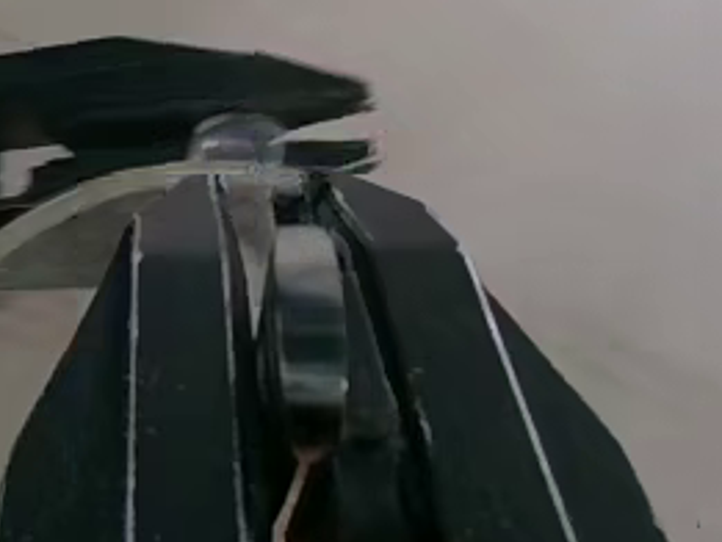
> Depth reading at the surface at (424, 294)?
around 7.6 cm
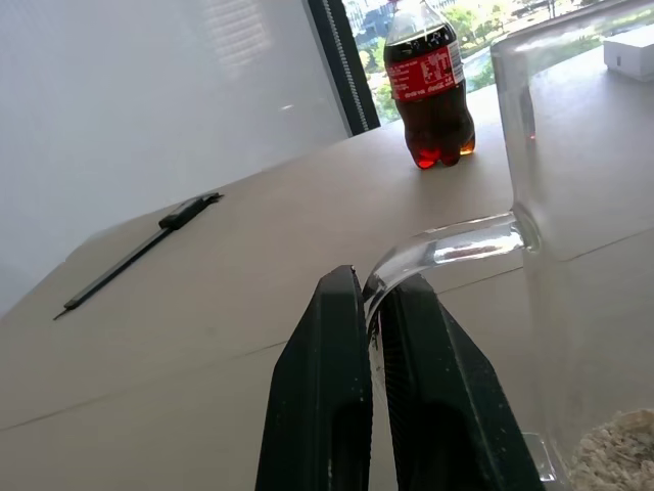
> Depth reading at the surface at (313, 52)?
around 94.0 cm
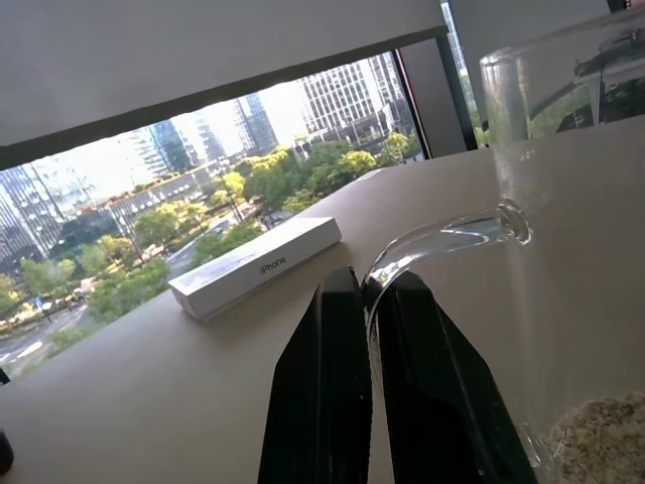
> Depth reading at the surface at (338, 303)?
around 7.6 cm
